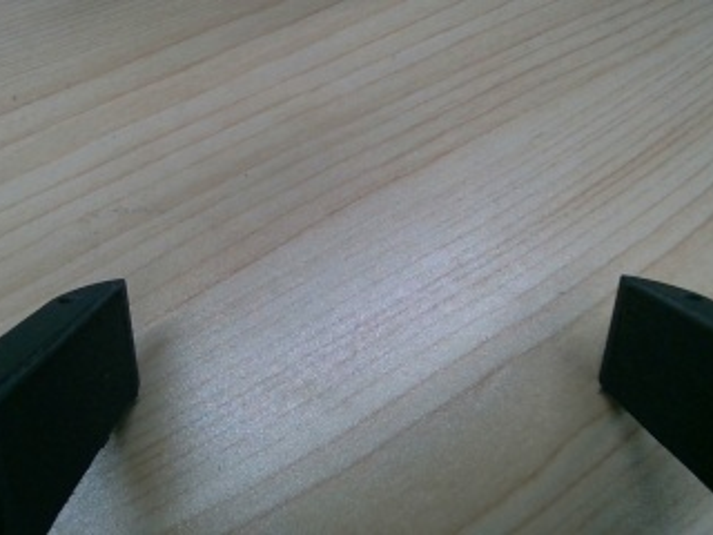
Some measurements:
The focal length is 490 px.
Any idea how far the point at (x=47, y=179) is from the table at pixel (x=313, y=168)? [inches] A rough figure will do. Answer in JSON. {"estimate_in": 3}
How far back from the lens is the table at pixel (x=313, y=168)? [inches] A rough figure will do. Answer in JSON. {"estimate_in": 6}
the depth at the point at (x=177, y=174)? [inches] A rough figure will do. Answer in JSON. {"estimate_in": 5}
